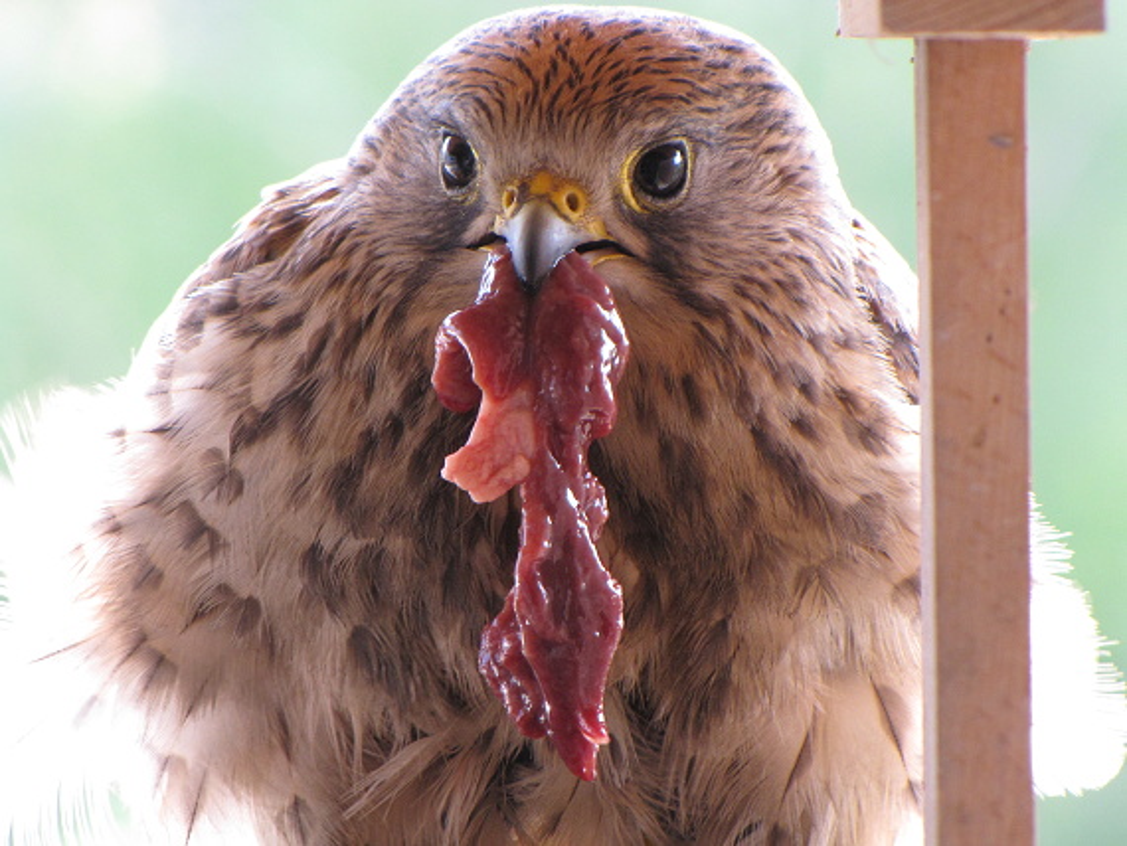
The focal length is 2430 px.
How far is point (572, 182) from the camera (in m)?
0.264
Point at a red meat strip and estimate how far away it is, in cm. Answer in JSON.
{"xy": [560, 497], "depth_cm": 26.1}
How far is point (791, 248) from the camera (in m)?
0.284
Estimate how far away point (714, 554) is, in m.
0.287
